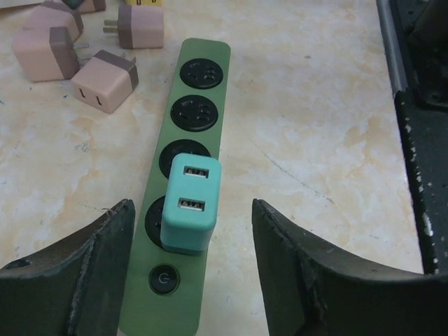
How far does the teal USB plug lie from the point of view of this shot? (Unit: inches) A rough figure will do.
6

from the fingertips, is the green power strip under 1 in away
no

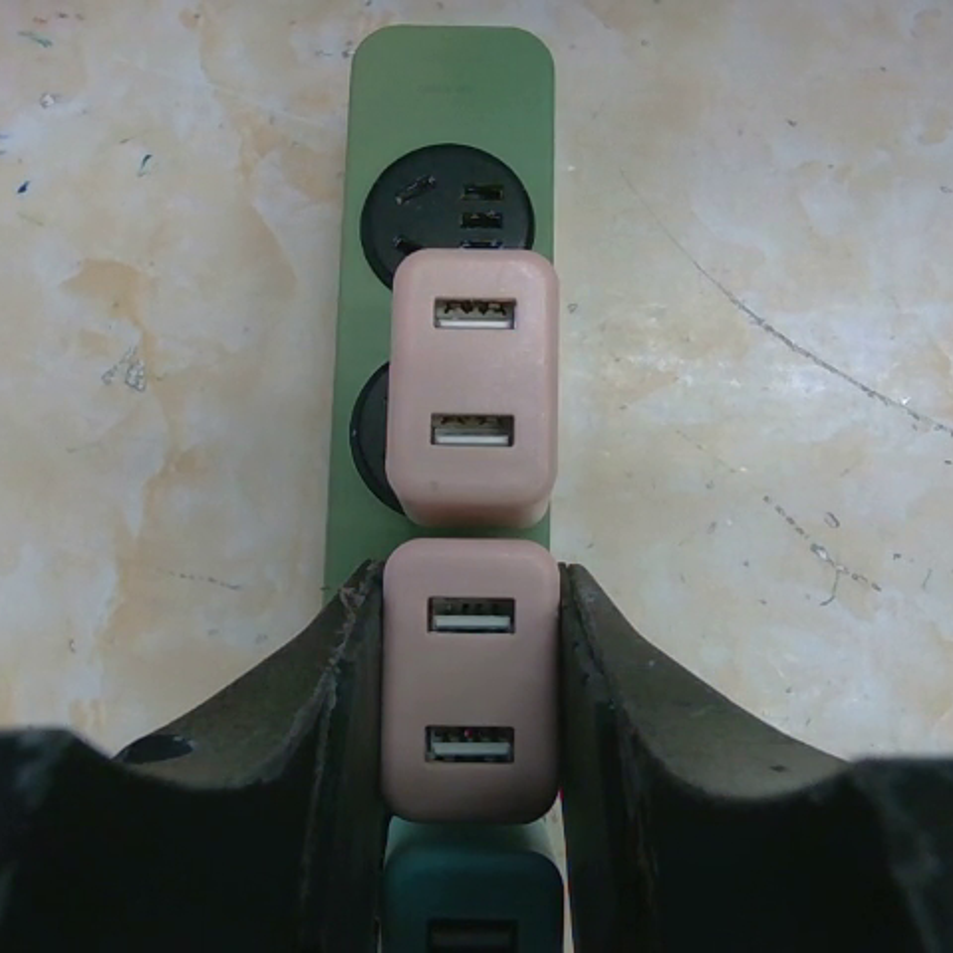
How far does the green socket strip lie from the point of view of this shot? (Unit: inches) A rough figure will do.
7

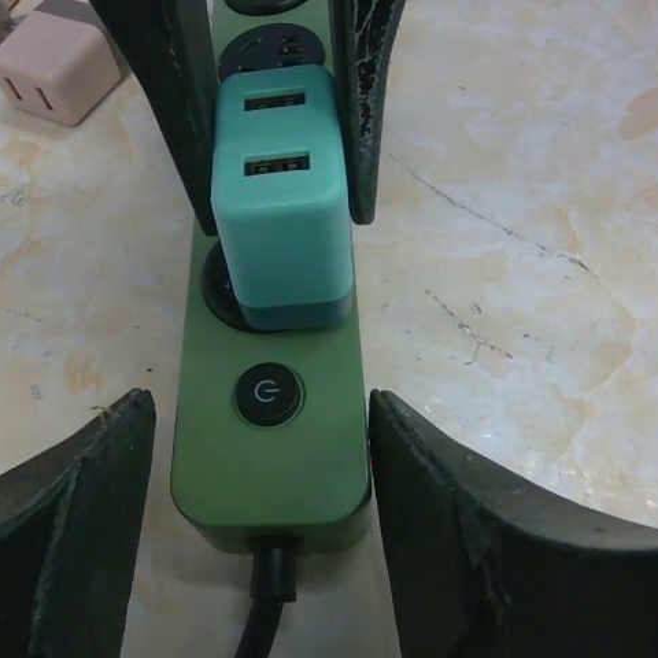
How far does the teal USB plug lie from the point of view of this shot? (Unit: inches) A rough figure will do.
4

